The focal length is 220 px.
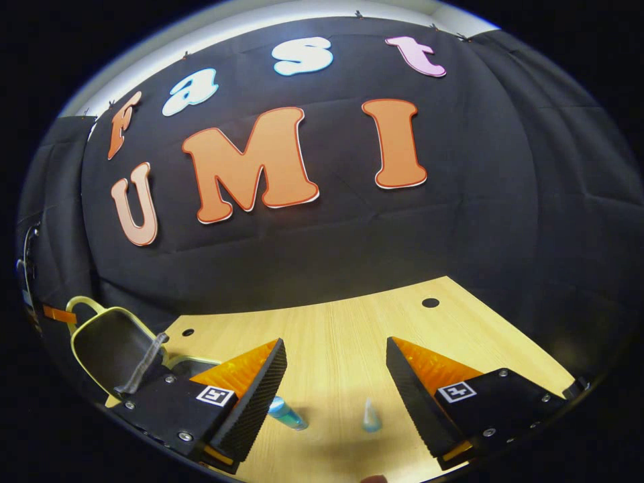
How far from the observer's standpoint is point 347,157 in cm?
52.0

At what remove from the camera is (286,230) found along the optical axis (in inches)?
23.18

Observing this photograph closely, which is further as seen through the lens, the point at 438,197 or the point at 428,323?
the point at 438,197

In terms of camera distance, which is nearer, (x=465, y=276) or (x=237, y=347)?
(x=237, y=347)

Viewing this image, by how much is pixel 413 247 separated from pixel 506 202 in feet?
1.404

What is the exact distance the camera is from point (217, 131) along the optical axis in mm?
475

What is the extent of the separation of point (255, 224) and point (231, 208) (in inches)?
3.37

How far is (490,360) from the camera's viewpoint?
11.02 inches

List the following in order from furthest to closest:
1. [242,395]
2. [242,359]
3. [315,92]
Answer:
[315,92]
[242,359]
[242,395]

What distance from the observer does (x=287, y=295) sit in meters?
0.673

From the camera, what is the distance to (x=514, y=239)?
23.33 inches

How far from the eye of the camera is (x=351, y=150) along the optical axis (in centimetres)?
51.3

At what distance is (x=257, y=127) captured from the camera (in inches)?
18.81

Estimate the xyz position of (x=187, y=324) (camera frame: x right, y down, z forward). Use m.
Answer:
(-0.531, 0.361, 0.667)

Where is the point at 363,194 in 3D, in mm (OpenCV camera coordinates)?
(109, -144, 558)

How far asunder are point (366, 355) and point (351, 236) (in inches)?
14.14

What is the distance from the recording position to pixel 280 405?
8.12 inches

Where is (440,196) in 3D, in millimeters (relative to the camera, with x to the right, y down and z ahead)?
(351, -156, 563)

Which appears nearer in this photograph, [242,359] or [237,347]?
[242,359]

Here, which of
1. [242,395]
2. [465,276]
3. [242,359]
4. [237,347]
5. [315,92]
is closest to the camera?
[242,395]

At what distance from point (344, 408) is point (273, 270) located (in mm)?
473

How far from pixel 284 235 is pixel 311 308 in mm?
290

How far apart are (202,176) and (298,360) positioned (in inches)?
23.94
